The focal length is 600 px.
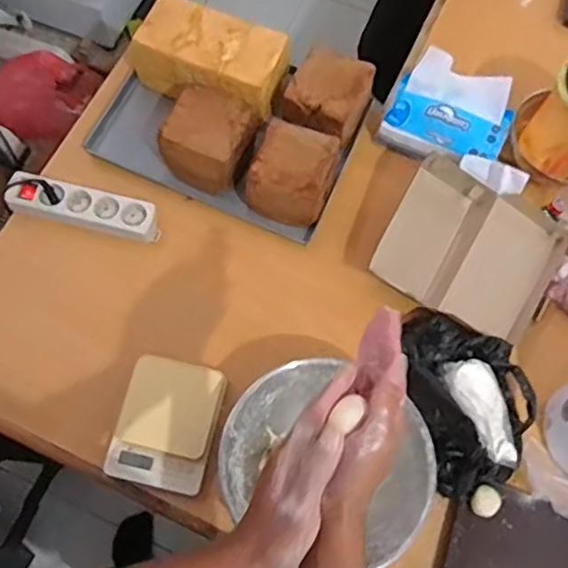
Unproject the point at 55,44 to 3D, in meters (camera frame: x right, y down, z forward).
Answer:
(-0.650, -0.679, 1.727)

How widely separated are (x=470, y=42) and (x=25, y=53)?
1.20 m

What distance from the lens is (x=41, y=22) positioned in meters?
1.68

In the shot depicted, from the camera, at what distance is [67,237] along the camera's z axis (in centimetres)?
89.7

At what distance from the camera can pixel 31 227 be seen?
891 millimetres

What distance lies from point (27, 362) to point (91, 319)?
0.357ft

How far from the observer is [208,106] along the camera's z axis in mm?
882

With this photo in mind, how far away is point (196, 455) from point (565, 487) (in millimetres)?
498

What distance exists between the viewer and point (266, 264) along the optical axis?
908mm

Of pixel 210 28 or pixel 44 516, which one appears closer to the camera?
pixel 210 28

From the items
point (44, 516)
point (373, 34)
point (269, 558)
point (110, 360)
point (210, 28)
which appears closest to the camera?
point (269, 558)

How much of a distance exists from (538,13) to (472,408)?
773mm

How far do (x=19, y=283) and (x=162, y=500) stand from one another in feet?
1.23

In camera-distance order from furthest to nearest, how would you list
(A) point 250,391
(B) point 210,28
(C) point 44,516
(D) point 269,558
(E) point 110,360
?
(C) point 44,516, (B) point 210,28, (E) point 110,360, (A) point 250,391, (D) point 269,558

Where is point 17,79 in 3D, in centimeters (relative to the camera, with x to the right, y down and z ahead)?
(-72.0, -55.1, 163.3)

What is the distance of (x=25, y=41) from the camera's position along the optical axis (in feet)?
5.58

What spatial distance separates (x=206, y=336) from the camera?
0.88 meters

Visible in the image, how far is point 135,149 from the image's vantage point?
1004mm

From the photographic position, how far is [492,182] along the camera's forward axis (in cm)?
91.5

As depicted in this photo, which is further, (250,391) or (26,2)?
(26,2)

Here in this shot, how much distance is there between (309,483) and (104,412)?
521 millimetres

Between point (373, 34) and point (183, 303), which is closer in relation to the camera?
point (183, 303)

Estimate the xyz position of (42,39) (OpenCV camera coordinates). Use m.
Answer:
(-0.678, -0.684, 1.706)
